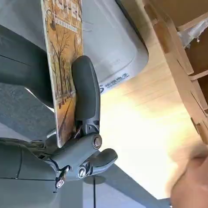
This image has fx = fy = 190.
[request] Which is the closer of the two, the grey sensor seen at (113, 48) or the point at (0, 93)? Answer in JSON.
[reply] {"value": "grey sensor seen at (113, 48)"}
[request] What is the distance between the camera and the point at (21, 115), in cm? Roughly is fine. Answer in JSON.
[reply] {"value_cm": 135}
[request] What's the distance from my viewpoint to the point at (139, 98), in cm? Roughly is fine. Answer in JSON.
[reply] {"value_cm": 24}
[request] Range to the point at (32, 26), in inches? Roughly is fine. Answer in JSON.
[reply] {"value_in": 6}
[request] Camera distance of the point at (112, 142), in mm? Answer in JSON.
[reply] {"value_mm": 310}
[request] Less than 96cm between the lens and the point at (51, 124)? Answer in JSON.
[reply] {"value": false}
